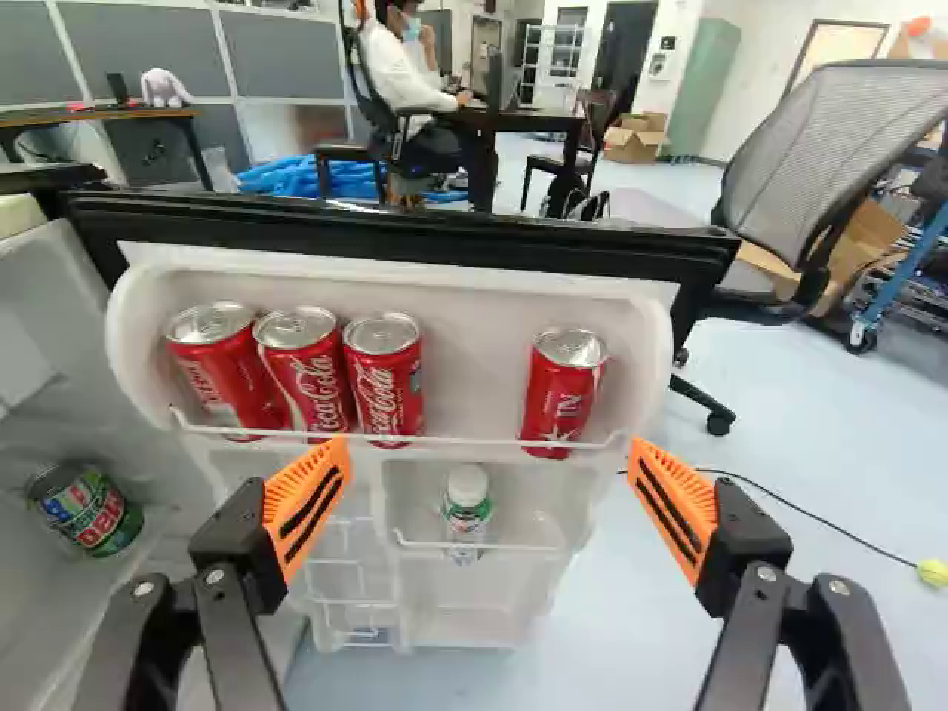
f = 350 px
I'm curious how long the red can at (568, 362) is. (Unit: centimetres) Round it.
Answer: Approximately 9 cm.
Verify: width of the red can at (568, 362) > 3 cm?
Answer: Yes
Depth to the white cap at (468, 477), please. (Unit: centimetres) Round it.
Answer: Roughly 36 cm.
